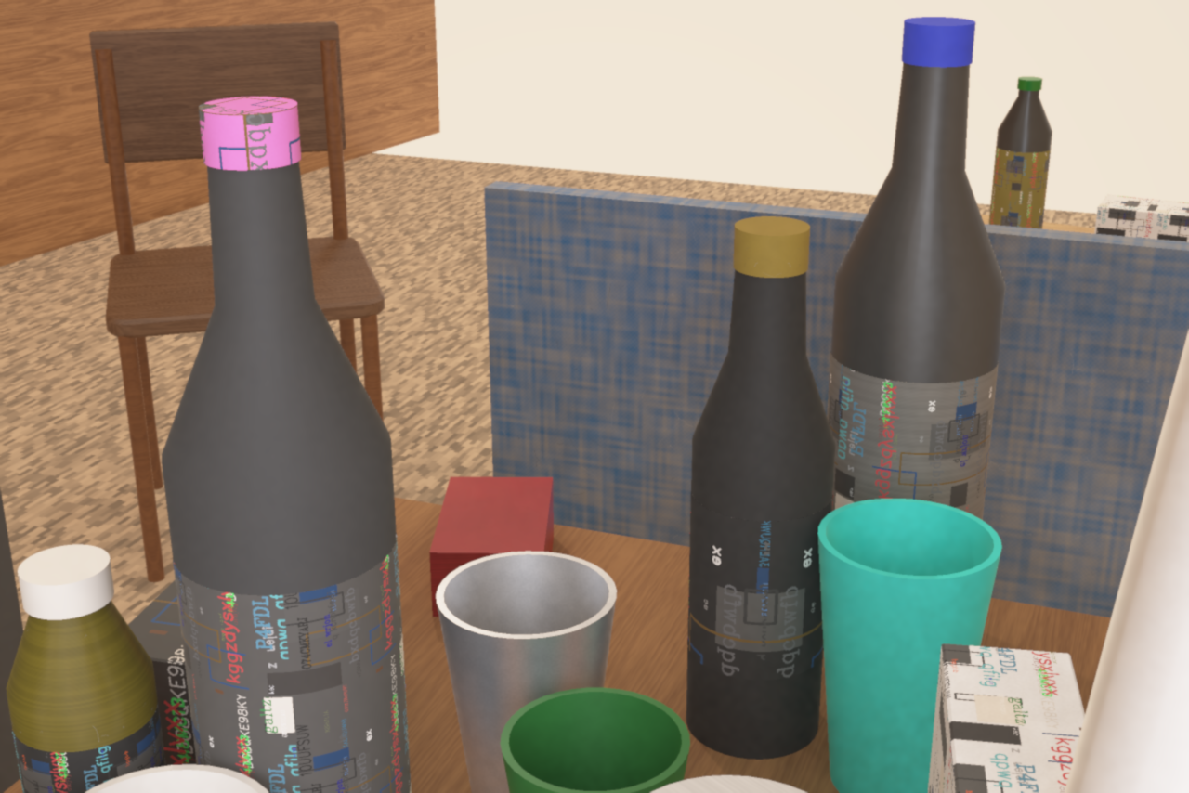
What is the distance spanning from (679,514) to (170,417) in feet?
7.665

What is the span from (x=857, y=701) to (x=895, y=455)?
0.408 ft

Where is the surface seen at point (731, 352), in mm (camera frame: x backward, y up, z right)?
(-616, 18, 56)

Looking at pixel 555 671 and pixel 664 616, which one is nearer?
pixel 555 671

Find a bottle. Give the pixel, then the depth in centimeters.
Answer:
[281,499], 47.7 centimeters

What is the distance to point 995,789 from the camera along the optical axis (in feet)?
1.294

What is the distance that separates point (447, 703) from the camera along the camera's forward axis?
700 millimetres

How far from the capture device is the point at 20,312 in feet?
12.702

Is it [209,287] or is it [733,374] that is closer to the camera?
[733,374]

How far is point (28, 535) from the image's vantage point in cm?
268.5

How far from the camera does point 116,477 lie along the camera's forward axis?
9.563 feet

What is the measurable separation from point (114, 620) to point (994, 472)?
24.47 inches

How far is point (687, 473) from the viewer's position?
105.8cm

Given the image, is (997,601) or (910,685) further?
(997,601)

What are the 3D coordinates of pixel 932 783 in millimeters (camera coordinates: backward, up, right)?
(-470, -120, 105)

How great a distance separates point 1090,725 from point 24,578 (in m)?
0.366

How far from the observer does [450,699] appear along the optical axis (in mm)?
703

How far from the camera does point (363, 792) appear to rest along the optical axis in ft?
1.732
